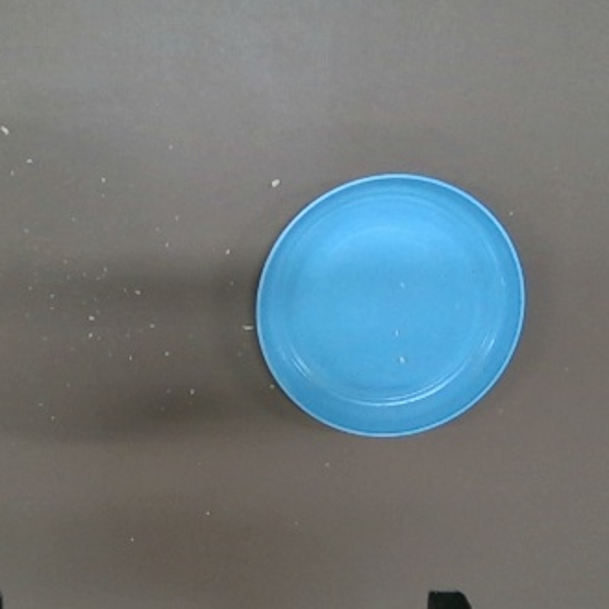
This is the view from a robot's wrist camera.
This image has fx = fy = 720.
Q: Planning a pinch grasp: is the blue plate narrower than the 9.8 centimetres finger gap? Answer yes or no.
A: no
Q: From the camera, how far is the blue plate (centimetres)? Digits only.
A: 54.5
